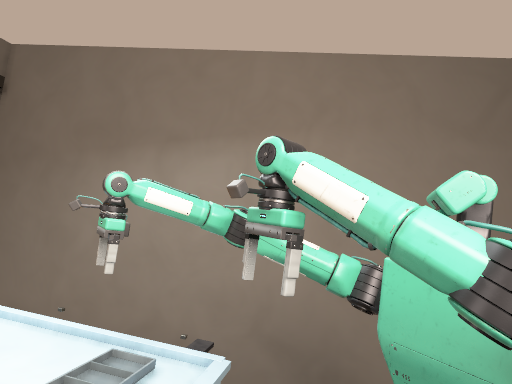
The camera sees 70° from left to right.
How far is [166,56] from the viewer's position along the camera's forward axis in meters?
2.96

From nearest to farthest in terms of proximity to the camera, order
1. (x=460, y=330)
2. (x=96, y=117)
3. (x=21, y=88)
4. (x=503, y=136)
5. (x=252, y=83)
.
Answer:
(x=460, y=330) < (x=503, y=136) < (x=252, y=83) < (x=96, y=117) < (x=21, y=88)

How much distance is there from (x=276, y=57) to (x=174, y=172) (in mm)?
1174

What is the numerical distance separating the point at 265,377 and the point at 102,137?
224.2 centimetres

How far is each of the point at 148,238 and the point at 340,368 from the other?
1.67 m

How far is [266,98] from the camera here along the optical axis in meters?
2.74

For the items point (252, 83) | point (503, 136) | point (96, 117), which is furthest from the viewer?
point (96, 117)

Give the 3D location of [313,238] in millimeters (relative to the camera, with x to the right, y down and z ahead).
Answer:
(404, 326, 2564)

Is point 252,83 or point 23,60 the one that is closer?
point 252,83

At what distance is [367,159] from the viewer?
99.99 inches

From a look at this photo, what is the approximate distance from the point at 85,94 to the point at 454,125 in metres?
2.87

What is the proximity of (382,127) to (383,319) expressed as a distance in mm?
1909

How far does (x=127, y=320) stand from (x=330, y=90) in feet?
7.56

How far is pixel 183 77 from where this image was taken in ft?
9.55

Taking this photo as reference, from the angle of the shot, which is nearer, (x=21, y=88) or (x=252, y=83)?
(x=252, y=83)

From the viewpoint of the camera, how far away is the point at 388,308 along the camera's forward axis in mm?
876

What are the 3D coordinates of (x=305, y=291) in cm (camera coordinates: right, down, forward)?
(34.4, 69.1, 253.9)

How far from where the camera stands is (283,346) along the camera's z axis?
253.3 cm

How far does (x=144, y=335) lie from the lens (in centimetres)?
276.1

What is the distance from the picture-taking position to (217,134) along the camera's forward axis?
9.185 feet

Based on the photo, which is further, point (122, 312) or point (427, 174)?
point (122, 312)

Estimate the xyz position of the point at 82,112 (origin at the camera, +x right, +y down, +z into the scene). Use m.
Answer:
(-1.464, -0.671, 3.083)

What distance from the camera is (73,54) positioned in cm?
316.3
